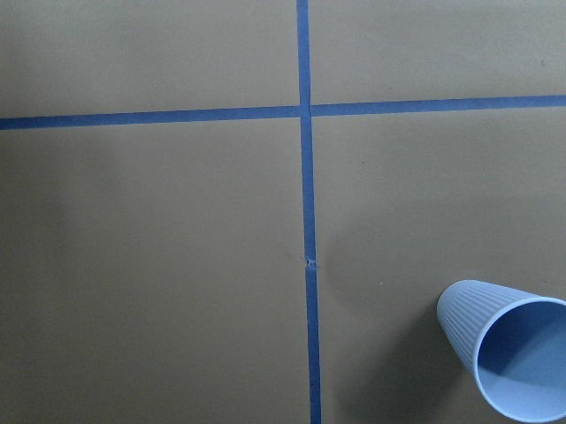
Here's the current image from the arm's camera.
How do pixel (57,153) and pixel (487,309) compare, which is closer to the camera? pixel (487,309)
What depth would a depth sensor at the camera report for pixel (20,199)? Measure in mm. 367
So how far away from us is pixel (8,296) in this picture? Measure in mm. 372
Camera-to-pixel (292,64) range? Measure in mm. 355
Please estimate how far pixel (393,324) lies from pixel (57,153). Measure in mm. 335
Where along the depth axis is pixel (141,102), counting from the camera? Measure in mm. 360
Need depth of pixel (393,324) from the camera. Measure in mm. 367
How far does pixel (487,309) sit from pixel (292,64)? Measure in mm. 246
